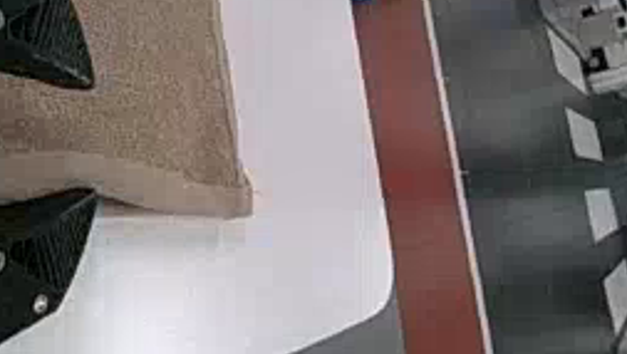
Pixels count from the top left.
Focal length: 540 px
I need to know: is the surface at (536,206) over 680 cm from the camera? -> nope
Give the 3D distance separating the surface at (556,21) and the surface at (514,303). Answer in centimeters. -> 428.7 cm
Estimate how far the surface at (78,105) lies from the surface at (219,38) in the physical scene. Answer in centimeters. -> 9.6 cm
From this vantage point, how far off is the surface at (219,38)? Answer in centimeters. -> 28.8 cm
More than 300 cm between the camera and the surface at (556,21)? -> yep
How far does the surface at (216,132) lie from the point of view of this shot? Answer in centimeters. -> 27.5 cm
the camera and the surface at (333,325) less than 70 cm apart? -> yep
